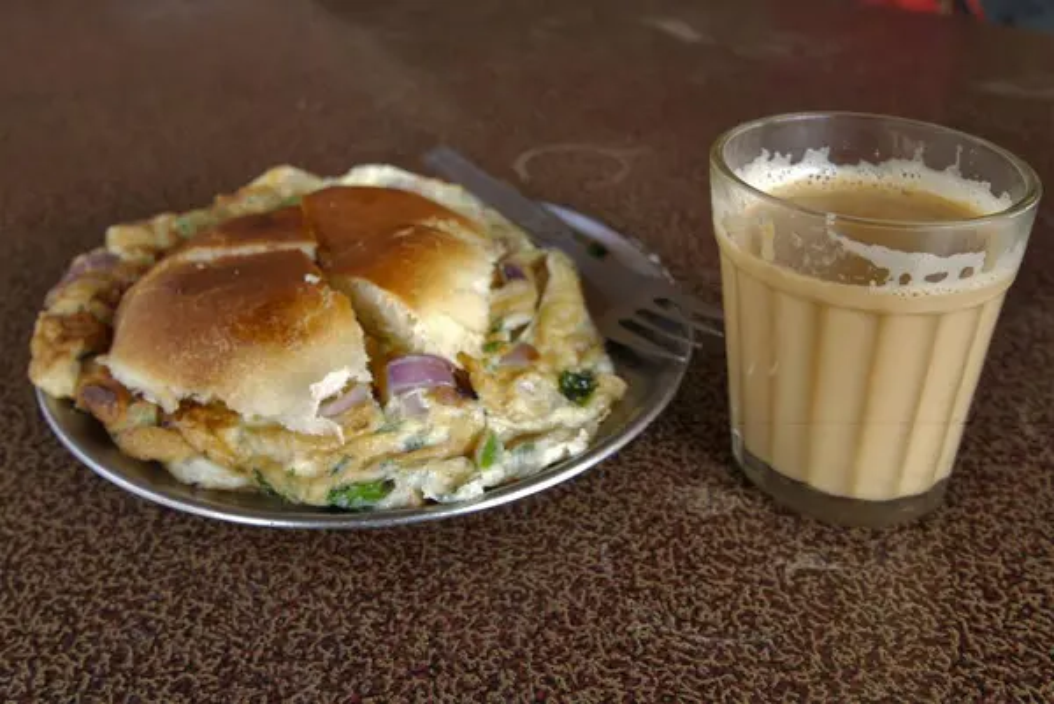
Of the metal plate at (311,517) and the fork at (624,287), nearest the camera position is the metal plate.
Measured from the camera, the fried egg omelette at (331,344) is 0.37 m away.
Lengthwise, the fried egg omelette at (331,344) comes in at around 0.14 m.
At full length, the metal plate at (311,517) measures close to 0.14 m.
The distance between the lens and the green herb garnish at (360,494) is 0.35 m.
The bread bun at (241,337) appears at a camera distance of 0.37 m.
